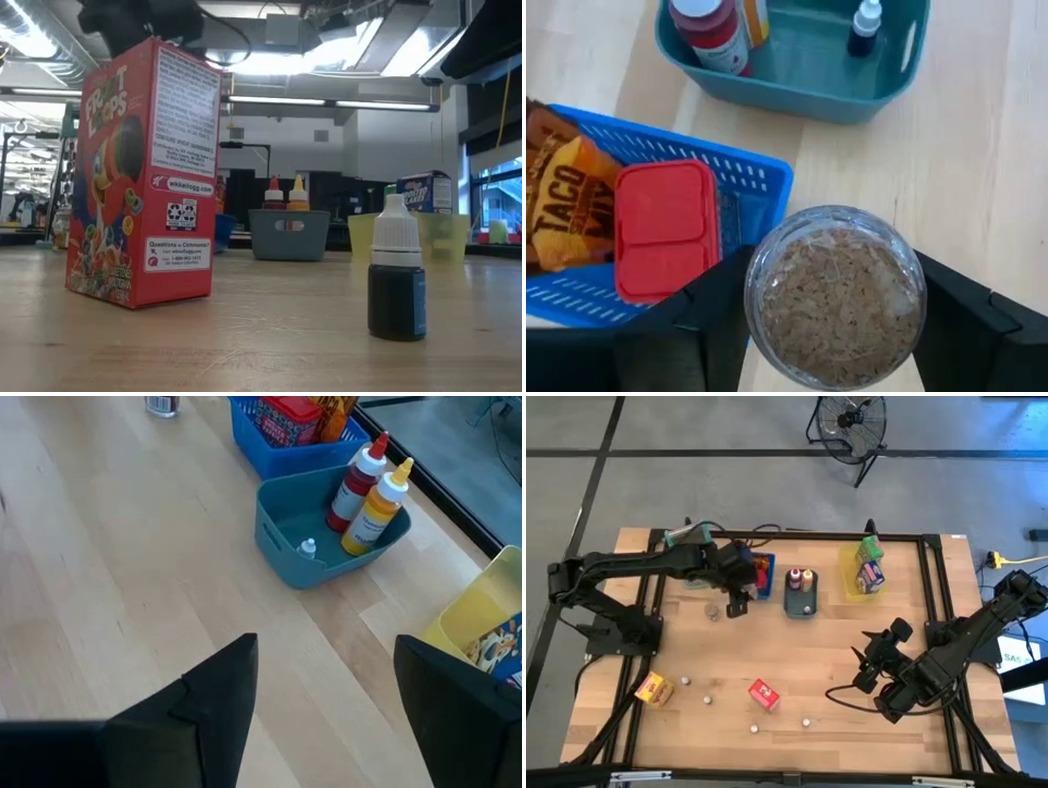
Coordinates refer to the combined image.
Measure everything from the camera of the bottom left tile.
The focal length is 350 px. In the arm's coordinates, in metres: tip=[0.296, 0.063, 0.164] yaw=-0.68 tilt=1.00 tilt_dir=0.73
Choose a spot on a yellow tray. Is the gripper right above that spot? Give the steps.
Yellow tray: pixel (462, 619)
Going straight down, the gripper lands at: (248, 758)
Offset right in the image ~ 0.228 m
Offset up in the image ~ 0.155 m
Image right, in the arm's axes = (cos(yaw), sin(yaw)) = (cos(-0.68), sin(-0.68)) = (0.778, -0.629)
Image up, in the arm's axes = (-sin(yaw), cos(yaw)) = (0.629, 0.778)
Move = offset right * image right + offset up * image up = 0.228 * (0.778, -0.629) + 0.155 * (0.629, 0.778) = (0.275, -0.023) m
Target = tip + move = (0.296, 0.063) + (0.275, -0.023) = (0.571, 0.040) m
Distance to move = sqrt(0.275**2 + (-0.023)**2) = 0.276 m
Lined up (within 0.02 m)? 0.276 >= 0.02, so no
